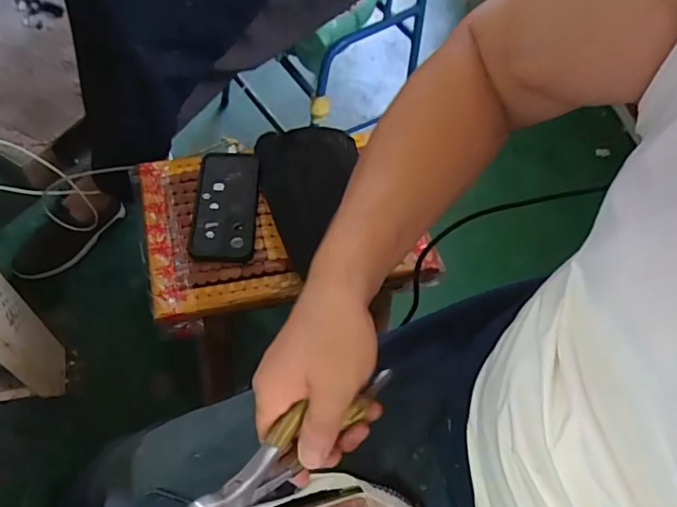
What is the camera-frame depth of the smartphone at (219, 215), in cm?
67.4
